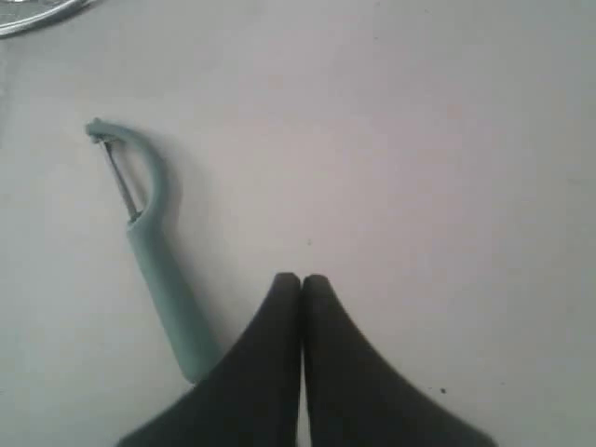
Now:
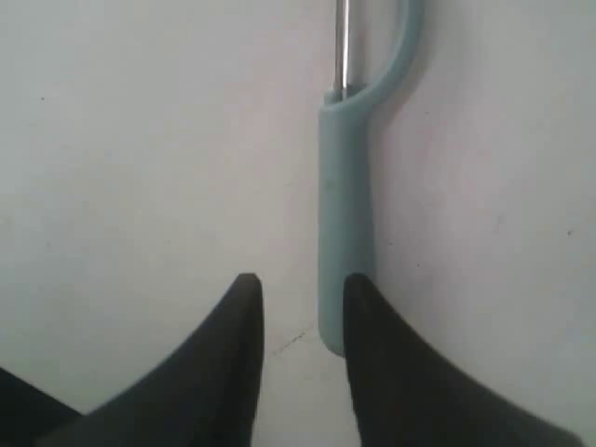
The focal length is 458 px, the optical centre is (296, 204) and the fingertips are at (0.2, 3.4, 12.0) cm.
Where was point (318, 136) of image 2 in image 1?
[132, 246]
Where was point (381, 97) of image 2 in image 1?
[157, 210]
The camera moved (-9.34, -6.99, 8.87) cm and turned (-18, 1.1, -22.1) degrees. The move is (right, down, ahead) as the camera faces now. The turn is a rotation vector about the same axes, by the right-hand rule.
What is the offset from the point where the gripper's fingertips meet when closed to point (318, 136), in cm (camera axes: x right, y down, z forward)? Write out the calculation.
Match in image 1: (132, 246)
Lens distortion: small
Corrected for the turn = (132, 246) rotated by (18, -1.1, 22.1) degrees = (139, 33)
Shift in x = 139 - 318 = -179 px
Pixels from centre = 139 - 296 = -157 px
Depth = (focal length · move right - pixels from centre · move ahead) / shift = (458 · (-9.34) - (-157) · 8.87) / (-179) = (-4277.72 - (-1392.59)) / (-179) = -2885.13 / (-179) = 16.1 cm
Right of the camera = (x - centre x) · depth / focal length = (318 - 296) · 16.1 / 458 = 0.8 cm
Down from the camera = (y - centre y) · depth / focal length = (136 - 204) · 16.1 / 458 = -2.4 cm
From the fingertips = (right, down, depth) - fingertips = (0.8, -2.4, 16.1) - (0.2, 3.4, 12.0) = (0.6, -5.8, 4.1) cm
Between the fingers? no
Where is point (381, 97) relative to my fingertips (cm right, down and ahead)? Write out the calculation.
Match in image 1: (157, 210)
Lens distortion: small
Corrected for the turn = (157, 210) rotated by (18, -1.1, 22.1) degrees = (175, 5)
Shift in x = 175 - 381 = -206 px
Pixels from centre = 175 - 296 = -121 px
Depth = (focal length · move right - pixels from centre · move ahead) / shift = (458 · (-9.34) - (-121) · 8.87) / (-206) = (-4277.72 - (-1073.27)) / (-206) = -3204.45 / (-206) = 15.6 cm
Right of the camera = (x - centre x) · depth / focal length = (381 - 296) · 15.6 / 458 = 2.9 cm
Down from the camera = (y - centre y) · depth / focal length = (97 - 204) · 15.6 / 458 = -3.6 cm
From the fingertips = (right, down, depth) - fingertips = (2.9, -3.6, 15.6) - (0.2, 3.4, 12.0) = (2.7, -7.0, 3.6) cm
Between the fingers? no
